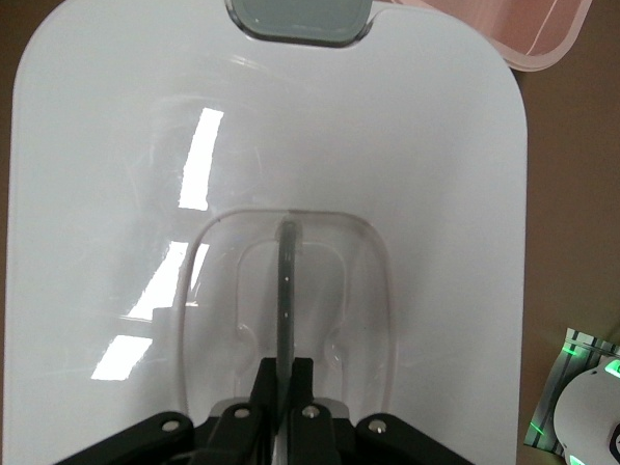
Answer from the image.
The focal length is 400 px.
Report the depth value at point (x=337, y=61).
Point (x=337, y=61) sits about 170 millimeters away.
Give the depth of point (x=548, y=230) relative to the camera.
590 millimeters or so.
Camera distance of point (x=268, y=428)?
About 124 millimeters from the camera.
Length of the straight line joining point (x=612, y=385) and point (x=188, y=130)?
My estimate is 696 millimeters.
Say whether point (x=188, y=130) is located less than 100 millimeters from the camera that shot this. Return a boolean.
false
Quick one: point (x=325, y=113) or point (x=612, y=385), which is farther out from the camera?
Point (x=612, y=385) is the farther one.
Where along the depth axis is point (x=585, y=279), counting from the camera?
I'd say 612 millimeters.
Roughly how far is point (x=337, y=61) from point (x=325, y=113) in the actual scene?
Looks like 22 millimeters.
